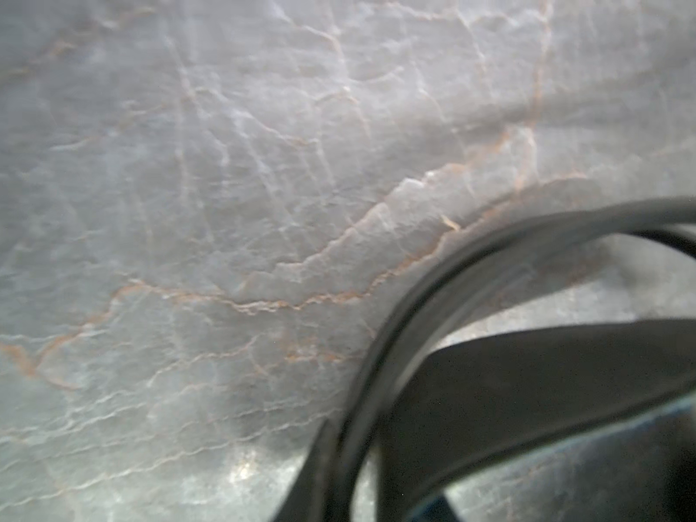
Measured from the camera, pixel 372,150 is 4 inches away.
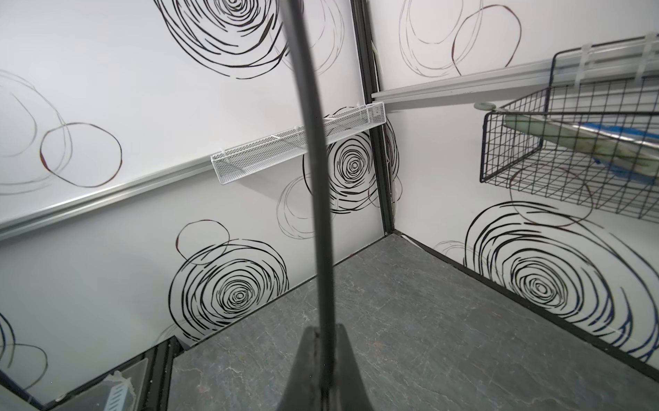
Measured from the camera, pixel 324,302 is 3 inches away.
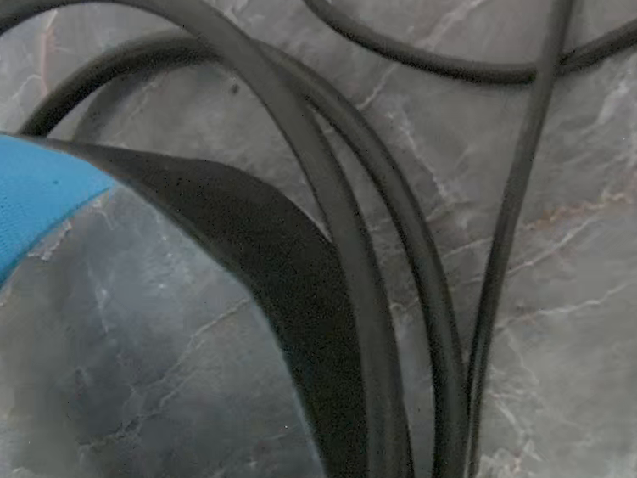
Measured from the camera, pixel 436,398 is 5 inches away.
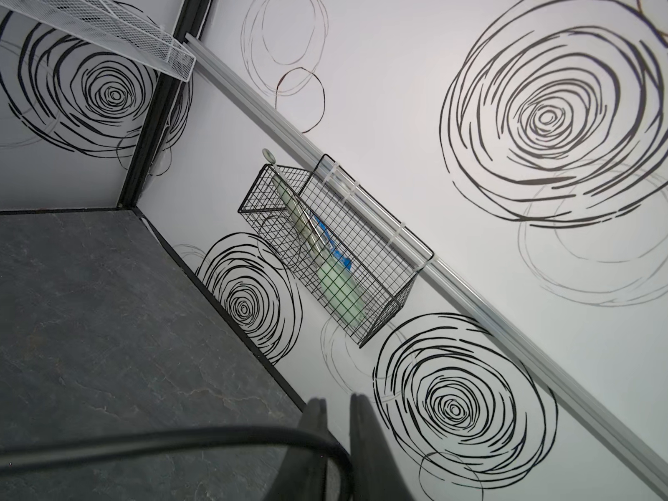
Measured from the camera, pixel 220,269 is 28 inches away.
